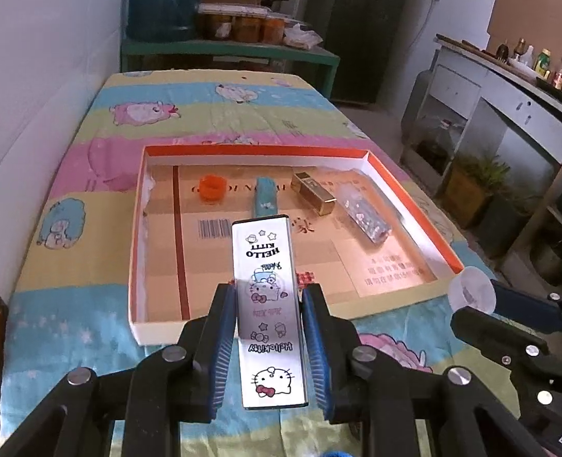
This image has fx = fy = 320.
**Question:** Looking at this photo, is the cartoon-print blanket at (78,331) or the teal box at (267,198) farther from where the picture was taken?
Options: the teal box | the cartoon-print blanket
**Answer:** the teal box

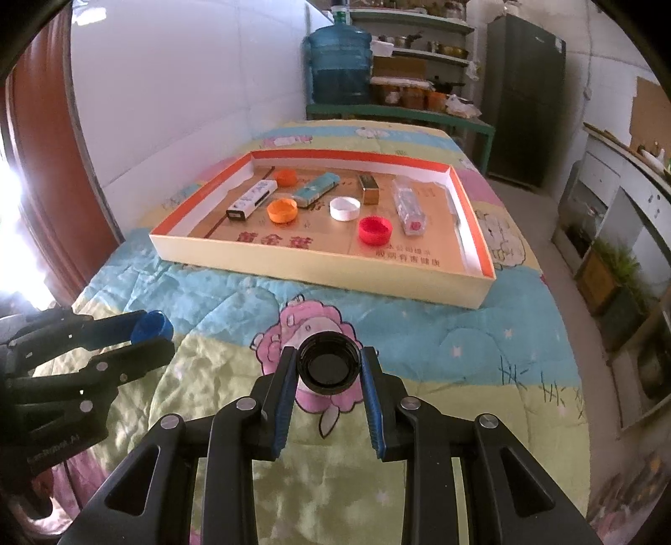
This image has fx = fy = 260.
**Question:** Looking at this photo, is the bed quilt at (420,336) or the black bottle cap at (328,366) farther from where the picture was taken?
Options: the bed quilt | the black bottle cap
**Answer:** the bed quilt

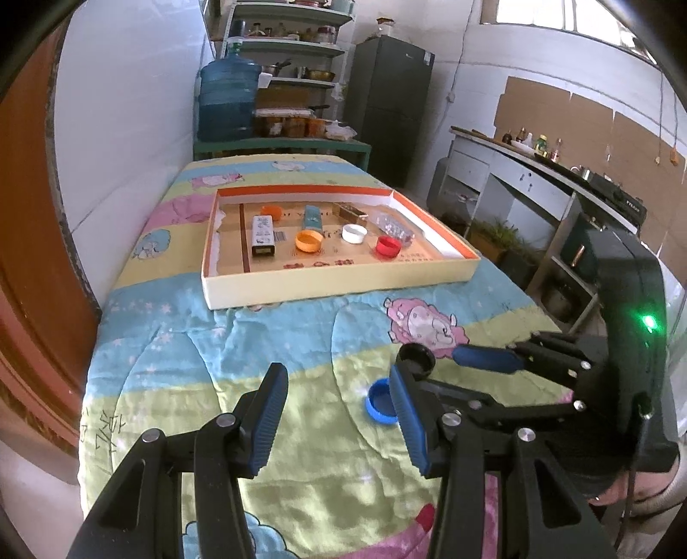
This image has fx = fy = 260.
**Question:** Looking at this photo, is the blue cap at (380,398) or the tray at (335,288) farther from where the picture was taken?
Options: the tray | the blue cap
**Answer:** the tray

